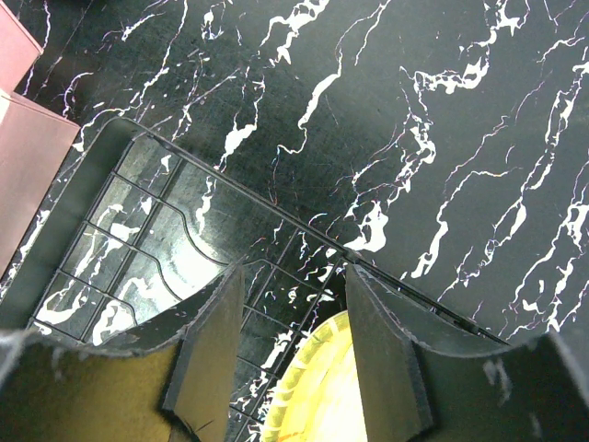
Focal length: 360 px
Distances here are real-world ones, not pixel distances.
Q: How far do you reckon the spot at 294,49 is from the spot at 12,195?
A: approximately 20.6 cm
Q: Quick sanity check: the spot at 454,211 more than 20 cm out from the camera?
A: yep
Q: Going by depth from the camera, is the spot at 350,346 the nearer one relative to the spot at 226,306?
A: nope
